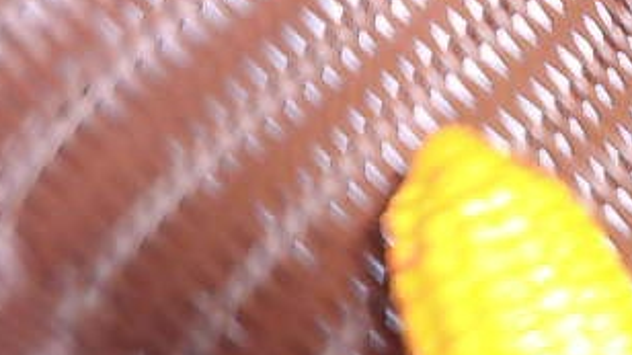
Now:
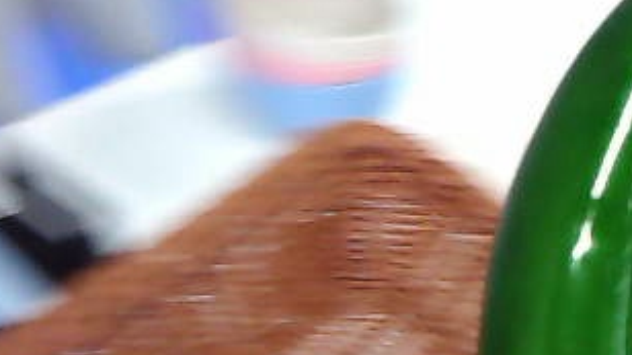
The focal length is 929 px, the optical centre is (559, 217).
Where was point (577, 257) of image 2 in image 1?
moved
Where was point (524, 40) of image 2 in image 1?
out of view
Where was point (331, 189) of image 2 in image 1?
out of view
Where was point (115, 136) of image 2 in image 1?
out of view
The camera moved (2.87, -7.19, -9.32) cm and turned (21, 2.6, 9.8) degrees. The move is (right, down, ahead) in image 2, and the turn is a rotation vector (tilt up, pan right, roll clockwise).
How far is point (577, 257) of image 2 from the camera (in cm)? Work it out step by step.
Match in image 1: it moved, so can't triangulate
Depth ≈ 11.5 cm
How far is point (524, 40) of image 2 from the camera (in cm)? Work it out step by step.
Match in image 1: out of view, so can't triangulate
Depth ≈ 91.5 cm
